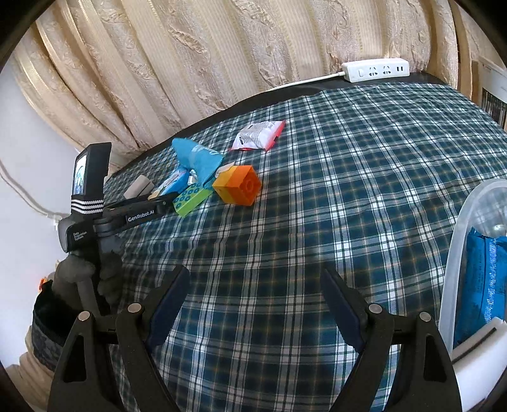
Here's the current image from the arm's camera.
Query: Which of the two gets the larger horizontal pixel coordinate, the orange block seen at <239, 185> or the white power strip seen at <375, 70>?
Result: the white power strip
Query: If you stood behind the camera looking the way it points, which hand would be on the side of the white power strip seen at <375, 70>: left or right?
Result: right
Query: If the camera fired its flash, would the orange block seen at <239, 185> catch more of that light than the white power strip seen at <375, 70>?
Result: yes
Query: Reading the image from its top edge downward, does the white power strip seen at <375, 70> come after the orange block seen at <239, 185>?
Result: no
